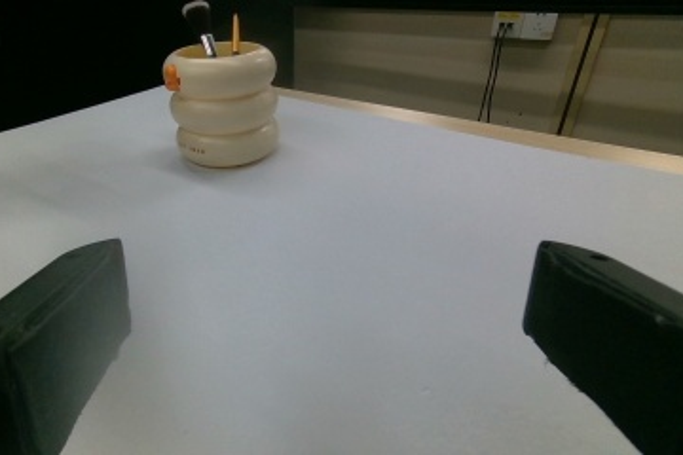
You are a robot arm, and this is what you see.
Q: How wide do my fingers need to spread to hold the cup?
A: 9.4 centimeters
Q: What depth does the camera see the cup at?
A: 35.2 centimeters
